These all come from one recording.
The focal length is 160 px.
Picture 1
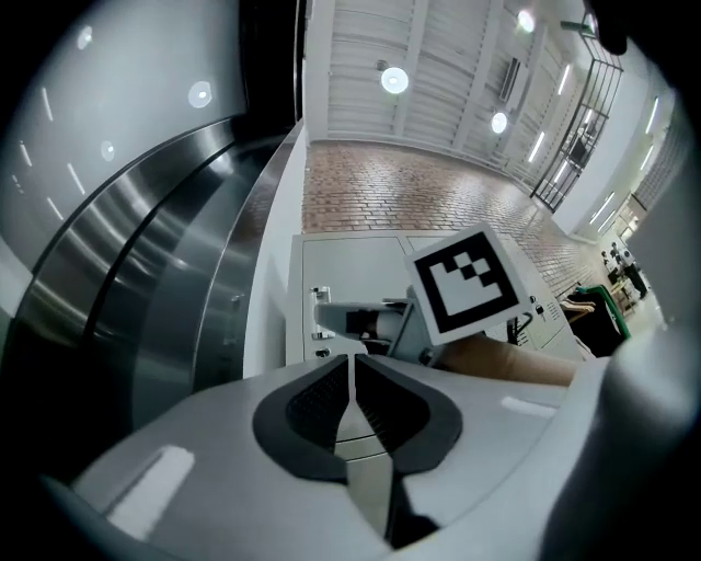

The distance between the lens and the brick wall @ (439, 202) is 149.0 centimeters.
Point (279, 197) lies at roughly 47.4 centimeters from the camera.
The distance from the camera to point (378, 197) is 140.2 centimeters.
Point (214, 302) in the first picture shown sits 11.8 centimeters from the camera.
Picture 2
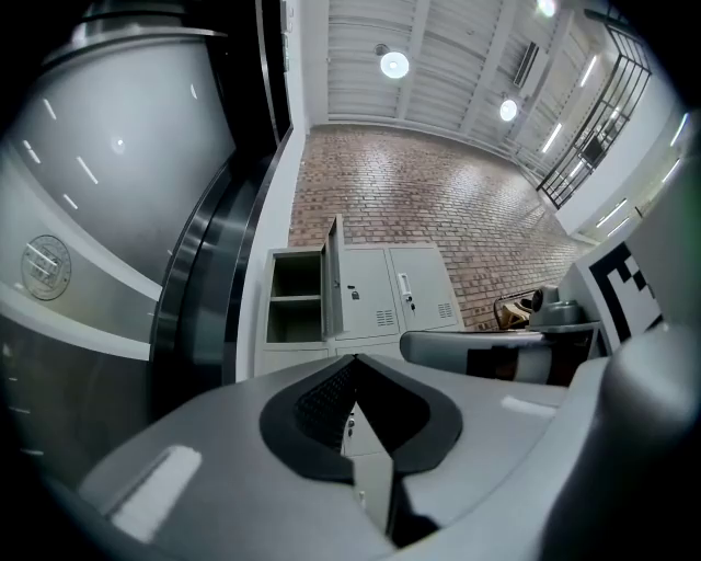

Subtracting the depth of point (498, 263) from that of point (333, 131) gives 99.1 centimeters.
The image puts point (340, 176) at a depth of 173.8 centimeters.
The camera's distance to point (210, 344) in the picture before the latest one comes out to 10.2 centimeters.
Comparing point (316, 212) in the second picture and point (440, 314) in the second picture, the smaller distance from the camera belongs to point (440, 314) in the second picture.
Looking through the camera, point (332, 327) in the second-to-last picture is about 15.9 centimeters away.
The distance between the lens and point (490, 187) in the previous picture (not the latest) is 228.7 centimeters.
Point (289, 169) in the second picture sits 136.1 centimeters from the camera.
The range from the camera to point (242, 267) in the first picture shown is 17.3 centimeters.
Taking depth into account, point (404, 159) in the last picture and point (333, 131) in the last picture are 143.6 centimeters apart.
